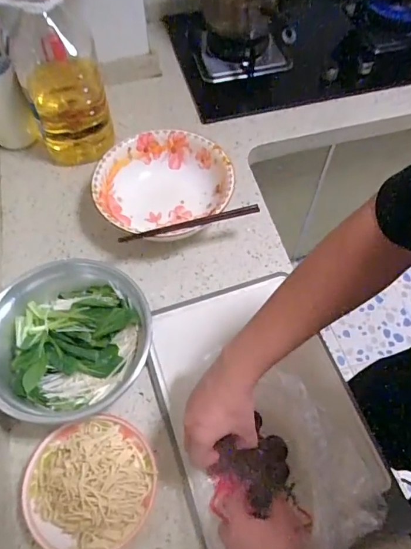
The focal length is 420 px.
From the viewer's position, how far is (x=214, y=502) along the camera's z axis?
0.582 metres

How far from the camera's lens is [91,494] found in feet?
1.781

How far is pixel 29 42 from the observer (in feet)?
2.611

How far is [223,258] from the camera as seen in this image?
805 millimetres

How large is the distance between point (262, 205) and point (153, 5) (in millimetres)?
679

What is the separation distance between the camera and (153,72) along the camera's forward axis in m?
1.043

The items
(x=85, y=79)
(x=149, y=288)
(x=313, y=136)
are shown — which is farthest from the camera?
(x=313, y=136)

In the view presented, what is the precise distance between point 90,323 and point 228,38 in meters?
0.757

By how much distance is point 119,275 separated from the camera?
0.686m

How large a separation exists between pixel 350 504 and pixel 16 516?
0.448 m

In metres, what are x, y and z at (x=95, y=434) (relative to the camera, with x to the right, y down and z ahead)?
(-0.162, 0.235, 0.617)

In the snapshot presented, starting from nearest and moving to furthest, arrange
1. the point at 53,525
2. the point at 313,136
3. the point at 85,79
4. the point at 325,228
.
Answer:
the point at 53,525
the point at 85,79
the point at 313,136
the point at 325,228

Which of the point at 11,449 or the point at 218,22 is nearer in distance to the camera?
the point at 11,449

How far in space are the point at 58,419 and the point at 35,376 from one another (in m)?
0.097

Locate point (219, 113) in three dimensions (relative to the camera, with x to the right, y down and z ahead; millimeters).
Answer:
(38, -447, 1187)

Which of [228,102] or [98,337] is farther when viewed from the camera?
[228,102]

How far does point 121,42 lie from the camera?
1027 millimetres

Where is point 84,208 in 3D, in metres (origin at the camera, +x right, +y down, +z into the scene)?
(-0.247, -0.133, 0.858)

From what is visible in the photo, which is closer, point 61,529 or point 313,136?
point 61,529

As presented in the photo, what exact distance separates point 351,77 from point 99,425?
3.492 ft

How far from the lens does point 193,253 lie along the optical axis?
0.809 meters

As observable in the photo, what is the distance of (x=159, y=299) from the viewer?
763mm

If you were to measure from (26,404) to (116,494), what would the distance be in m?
0.183
